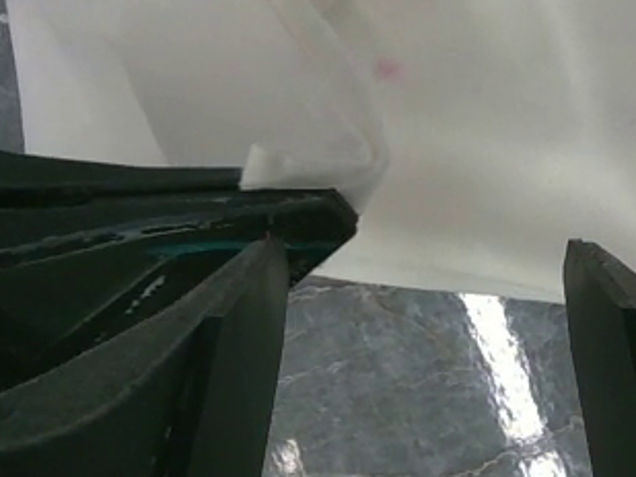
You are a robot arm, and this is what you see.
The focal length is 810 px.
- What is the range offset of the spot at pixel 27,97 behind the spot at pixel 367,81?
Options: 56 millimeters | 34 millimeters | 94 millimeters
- 56 millimeters
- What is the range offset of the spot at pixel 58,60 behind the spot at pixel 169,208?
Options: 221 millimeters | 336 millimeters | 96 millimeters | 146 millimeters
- 146 millimeters
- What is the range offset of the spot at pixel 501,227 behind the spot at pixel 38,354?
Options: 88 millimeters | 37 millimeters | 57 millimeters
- 88 millimeters
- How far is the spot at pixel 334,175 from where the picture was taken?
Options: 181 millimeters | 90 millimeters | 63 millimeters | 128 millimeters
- 181 millimeters
